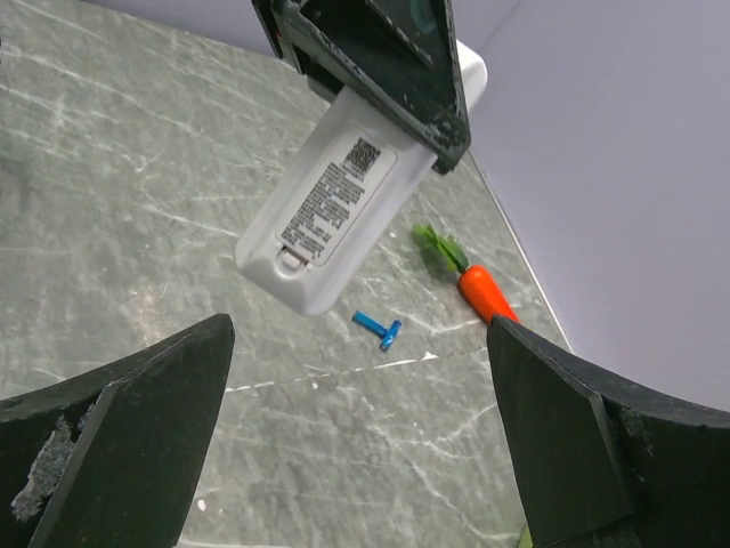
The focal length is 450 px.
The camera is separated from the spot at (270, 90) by 64 centimeters.
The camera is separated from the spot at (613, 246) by 68 centimeters.
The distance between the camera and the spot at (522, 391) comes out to 11 centimeters.
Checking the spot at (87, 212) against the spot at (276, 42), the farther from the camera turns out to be the spot at (87, 212).
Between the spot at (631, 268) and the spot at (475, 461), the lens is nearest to the spot at (475, 461).
